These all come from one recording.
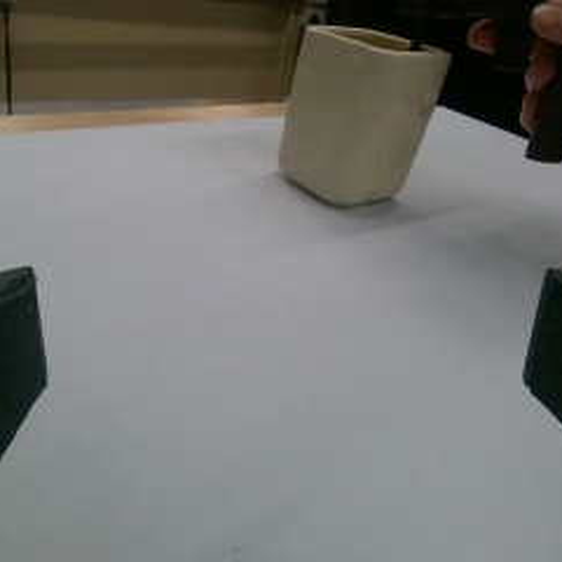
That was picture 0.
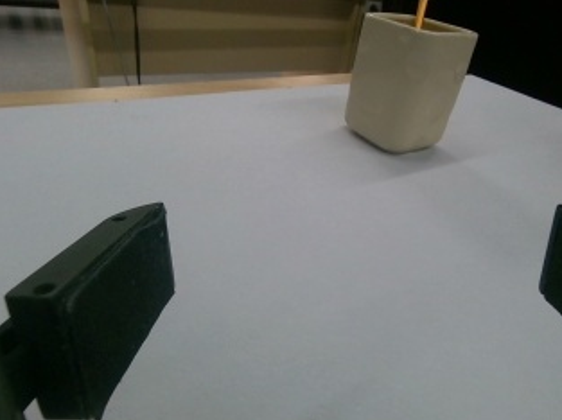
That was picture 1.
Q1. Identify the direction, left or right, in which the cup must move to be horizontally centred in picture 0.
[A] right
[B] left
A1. [B]

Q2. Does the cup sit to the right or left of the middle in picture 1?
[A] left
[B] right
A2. [B]

